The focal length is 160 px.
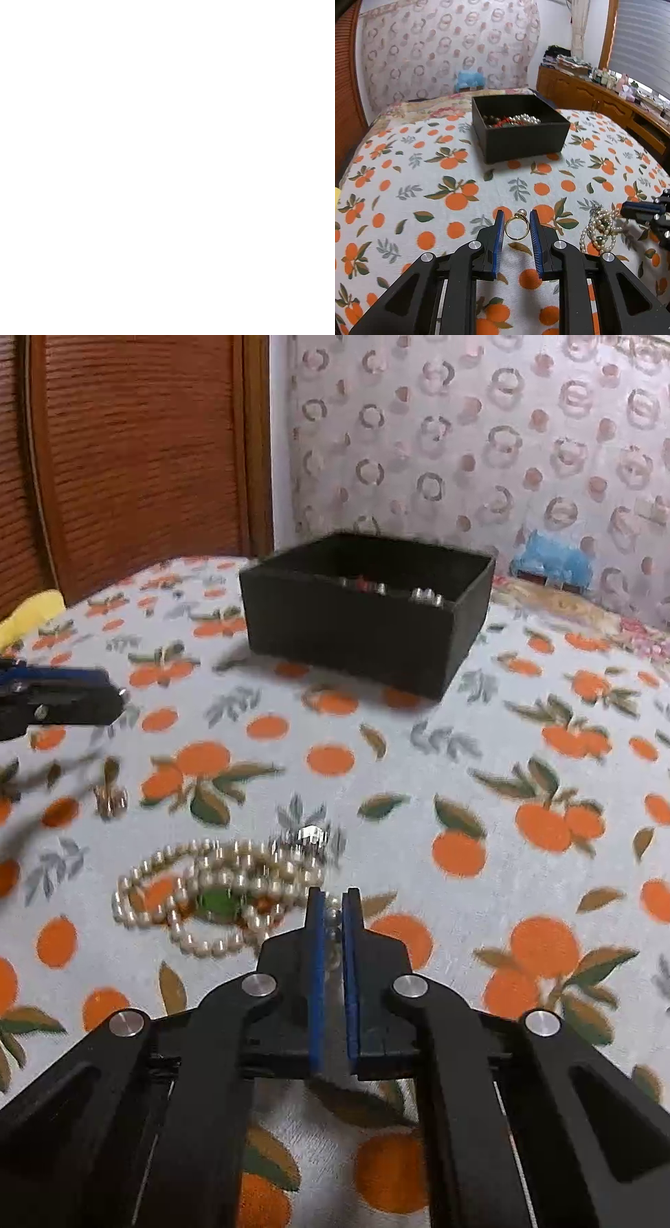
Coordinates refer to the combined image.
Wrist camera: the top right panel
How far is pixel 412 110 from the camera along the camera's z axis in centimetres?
106.8

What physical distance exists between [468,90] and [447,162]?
5.859 feet

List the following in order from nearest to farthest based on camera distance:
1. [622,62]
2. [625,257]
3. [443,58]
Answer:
[625,257] < [622,62] < [443,58]

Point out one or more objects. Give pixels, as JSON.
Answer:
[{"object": "gold ring", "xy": [515, 227]}]

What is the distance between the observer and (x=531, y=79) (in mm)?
2056

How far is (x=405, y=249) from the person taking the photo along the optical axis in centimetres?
12.6

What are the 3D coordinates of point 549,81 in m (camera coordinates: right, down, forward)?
(0.610, -1.168, 1.840)

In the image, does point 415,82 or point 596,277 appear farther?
point 415,82

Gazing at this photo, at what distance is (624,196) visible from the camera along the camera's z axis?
0.188 metres

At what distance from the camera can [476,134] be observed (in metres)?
0.272

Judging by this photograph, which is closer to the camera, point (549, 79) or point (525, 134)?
point (525, 134)

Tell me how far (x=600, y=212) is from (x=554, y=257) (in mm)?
136

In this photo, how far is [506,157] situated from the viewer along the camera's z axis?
0.223 meters

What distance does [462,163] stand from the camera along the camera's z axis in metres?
0.221

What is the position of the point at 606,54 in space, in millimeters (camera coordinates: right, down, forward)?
(1217, -1425, 1241)

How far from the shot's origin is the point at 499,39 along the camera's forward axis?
153.0cm

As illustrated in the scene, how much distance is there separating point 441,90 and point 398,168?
1.969m

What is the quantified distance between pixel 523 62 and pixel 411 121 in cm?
166.5
